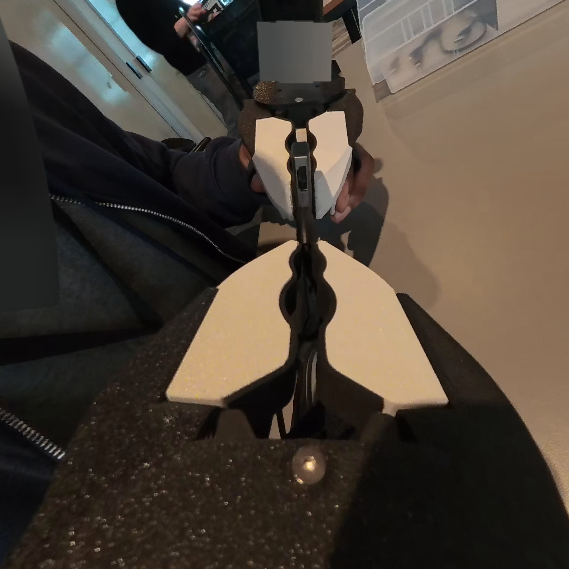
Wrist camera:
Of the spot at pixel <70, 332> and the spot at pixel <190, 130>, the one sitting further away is the spot at pixel <190, 130>.
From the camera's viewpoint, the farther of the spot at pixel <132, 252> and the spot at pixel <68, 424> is the spot at pixel <132, 252>.
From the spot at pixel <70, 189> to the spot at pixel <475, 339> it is 12 inches.
